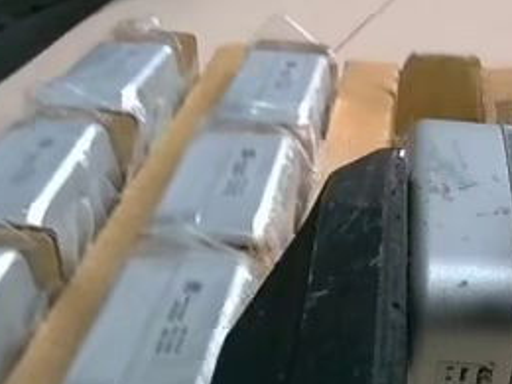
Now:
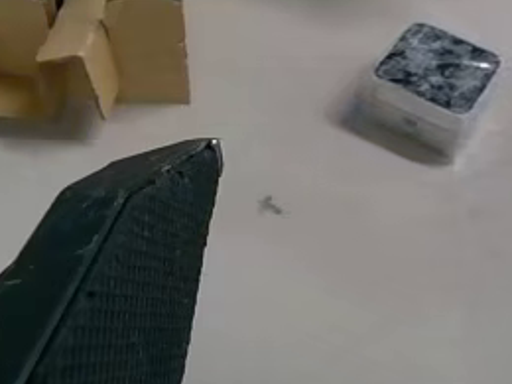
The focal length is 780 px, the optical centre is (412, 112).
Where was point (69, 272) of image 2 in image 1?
on the gripper
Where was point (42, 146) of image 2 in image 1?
out of view
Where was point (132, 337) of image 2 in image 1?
on the gripper
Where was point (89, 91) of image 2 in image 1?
out of view
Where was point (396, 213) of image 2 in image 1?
out of view
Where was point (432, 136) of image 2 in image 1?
out of view
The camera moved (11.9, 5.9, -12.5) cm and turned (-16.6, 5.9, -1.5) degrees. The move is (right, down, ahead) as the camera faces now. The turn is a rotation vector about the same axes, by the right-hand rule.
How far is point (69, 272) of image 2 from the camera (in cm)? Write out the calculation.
Match in image 1: it moves with the camera, so can't triangulate
Estimated depth ≈ 6.5 cm
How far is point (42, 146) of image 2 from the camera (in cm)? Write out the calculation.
Match in image 1: out of view, so can't triangulate
Estimated depth ≈ 25.7 cm
